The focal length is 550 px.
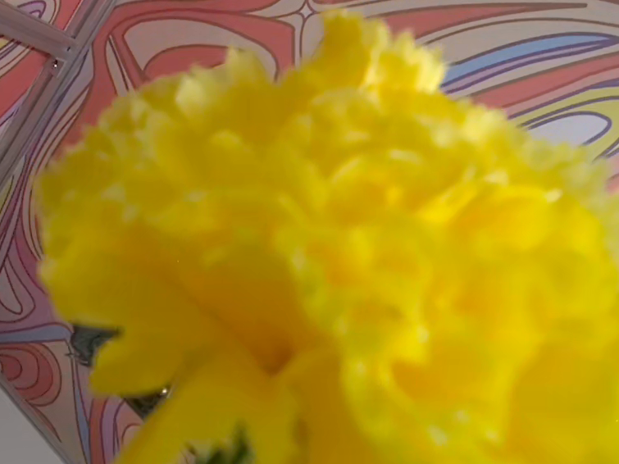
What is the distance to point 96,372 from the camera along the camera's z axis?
0.067m

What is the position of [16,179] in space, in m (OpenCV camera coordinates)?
(-0.479, -0.083, 0.821)

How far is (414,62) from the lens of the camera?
0.240 feet

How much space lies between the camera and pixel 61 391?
0.828 meters

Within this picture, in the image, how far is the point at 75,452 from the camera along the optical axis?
826 mm

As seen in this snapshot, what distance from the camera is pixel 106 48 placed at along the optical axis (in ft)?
2.601

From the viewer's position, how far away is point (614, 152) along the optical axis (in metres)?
0.721

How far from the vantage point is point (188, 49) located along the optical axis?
77.6cm

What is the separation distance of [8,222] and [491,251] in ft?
3.032

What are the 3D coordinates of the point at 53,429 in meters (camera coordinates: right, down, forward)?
(-0.418, 0.309, 0.831)

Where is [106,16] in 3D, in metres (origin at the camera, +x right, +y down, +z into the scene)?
(-0.304, -0.305, 0.784)

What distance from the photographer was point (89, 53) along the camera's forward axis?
0.795m

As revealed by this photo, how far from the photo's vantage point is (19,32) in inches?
25.85
